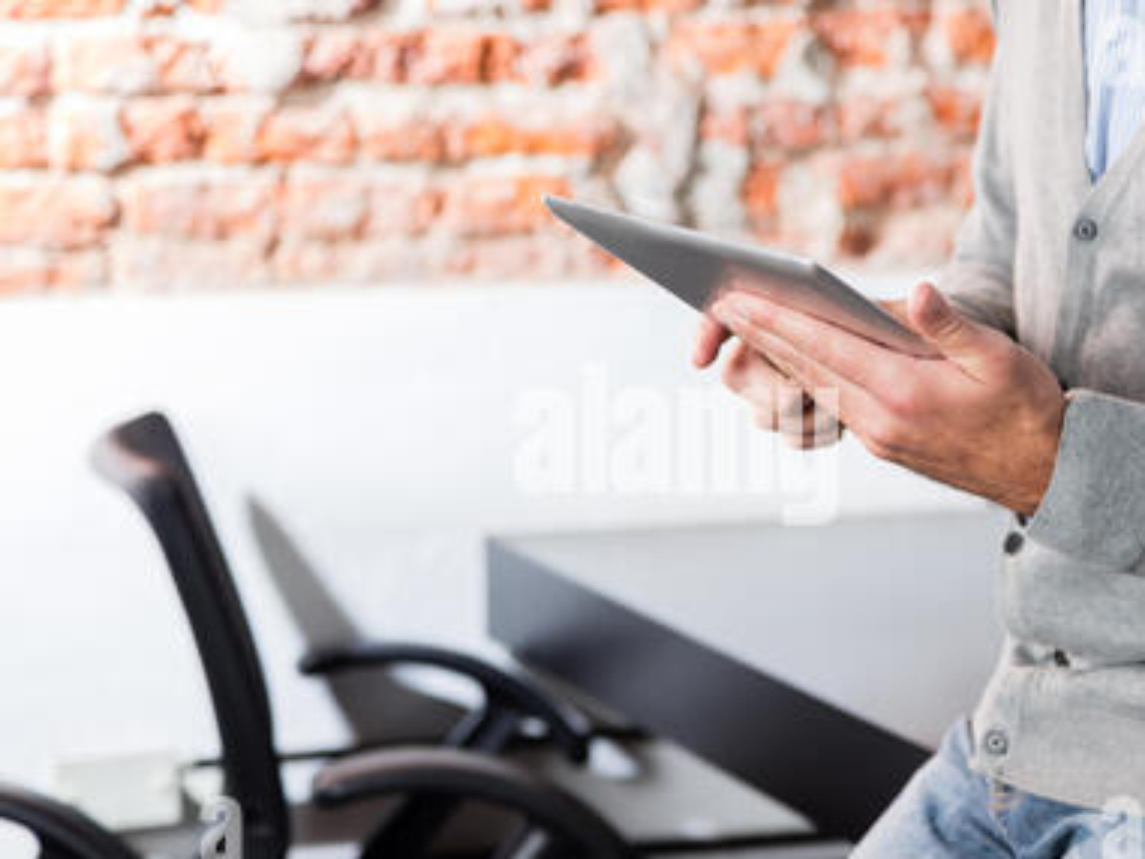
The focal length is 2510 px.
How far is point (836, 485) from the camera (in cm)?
246.7
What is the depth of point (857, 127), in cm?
237.4
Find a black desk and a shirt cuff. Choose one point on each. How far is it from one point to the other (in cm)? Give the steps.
Black desk: at (770, 644), depth ≈ 199.4 cm
Shirt cuff: at (1107, 482), depth ≈ 140.6 cm
Difference across the image ≈ 21.0 cm
Depth difference = 199.4 − 140.6 = 58.8 cm
Total distance = √(difference across the image² + depth difference²) = √(21.0² + 58.8²) = 62.4 cm
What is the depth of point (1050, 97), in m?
1.568
